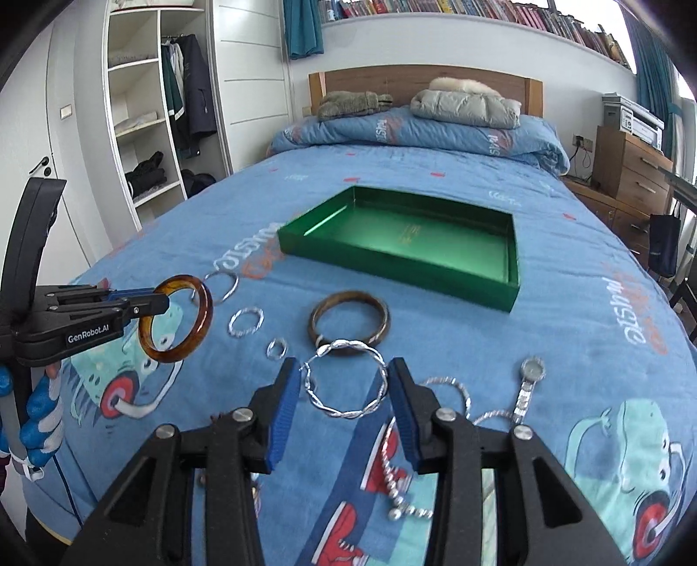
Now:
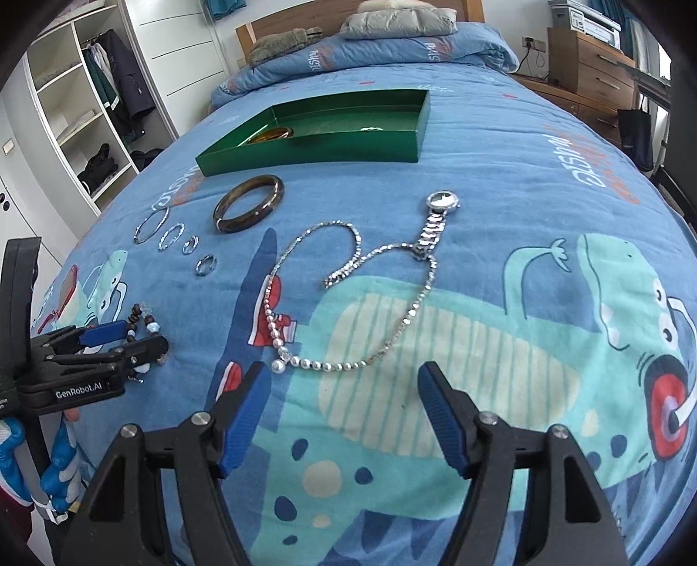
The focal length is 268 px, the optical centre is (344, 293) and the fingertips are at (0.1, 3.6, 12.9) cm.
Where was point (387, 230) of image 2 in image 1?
[489, 394]
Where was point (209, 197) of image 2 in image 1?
[293, 288]
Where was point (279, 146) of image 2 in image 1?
[377, 257]
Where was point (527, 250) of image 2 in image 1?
[586, 421]
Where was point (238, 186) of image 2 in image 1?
[334, 294]
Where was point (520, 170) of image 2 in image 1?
[587, 330]
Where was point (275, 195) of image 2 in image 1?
[384, 327]
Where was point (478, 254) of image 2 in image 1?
[555, 426]
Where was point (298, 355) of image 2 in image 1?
[412, 504]
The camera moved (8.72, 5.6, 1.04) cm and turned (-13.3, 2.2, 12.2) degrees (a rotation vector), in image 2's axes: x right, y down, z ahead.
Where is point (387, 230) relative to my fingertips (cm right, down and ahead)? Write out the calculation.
In image 1: (489, 394)
Lens distortion: too large to triangulate
Estimated depth: about 18.0 cm
Right of the camera: about 2.9 cm
Down from the camera: about -4.4 cm
From the fingertips = (right, down, depth) - fingertips = (2.9, -4.4, 18.0) - (0.1, 3.6, 12.9) = (2.8, -8.0, 5.1) cm
If I closed now, would that point be between the fingertips? no
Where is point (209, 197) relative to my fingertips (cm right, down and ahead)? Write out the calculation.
In image 1: (293, 288)
Lens distortion: too large to triangulate
Estimated depth: about 27.9 cm
Right of the camera: about -16.4 cm
Down from the camera: about -11.5 cm
From the fingertips = (right, down, depth) - fingertips = (-16.4, -11.5, 27.9) - (0.1, 3.6, 12.9) = (-16.5, -15.1, 15.0) cm
If I closed now, would that point be between the fingertips? no
